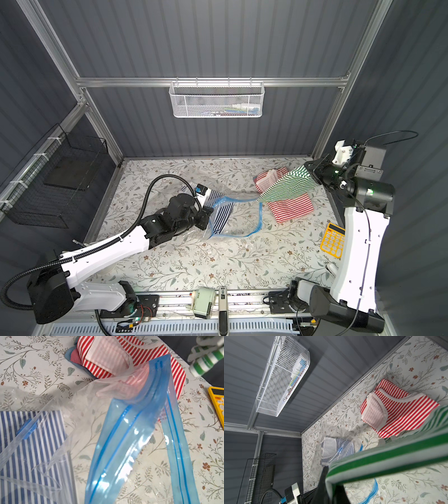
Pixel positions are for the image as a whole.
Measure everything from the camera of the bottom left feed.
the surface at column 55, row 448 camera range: 28.6 cm
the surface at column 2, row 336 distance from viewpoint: 38.2 cm
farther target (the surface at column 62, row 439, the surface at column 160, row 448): the surface at column 160, row 448
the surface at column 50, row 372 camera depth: 37.8 cm
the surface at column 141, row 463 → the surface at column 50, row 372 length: 28.9 cm
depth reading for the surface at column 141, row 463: 34.4 cm
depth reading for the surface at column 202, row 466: 39.9 cm
